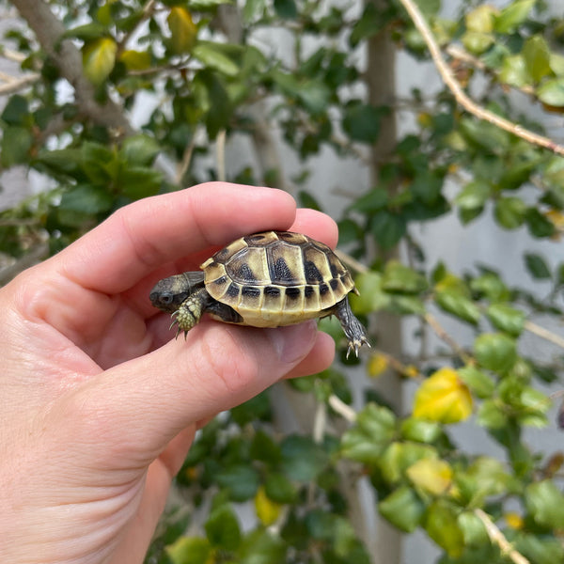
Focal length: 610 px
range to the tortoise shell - 155 mm
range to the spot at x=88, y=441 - 137 mm
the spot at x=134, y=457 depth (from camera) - 142 mm
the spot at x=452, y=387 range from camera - 180 mm
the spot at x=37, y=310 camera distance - 159 mm
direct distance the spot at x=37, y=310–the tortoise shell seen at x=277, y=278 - 63 mm
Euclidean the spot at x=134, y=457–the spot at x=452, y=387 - 93 mm
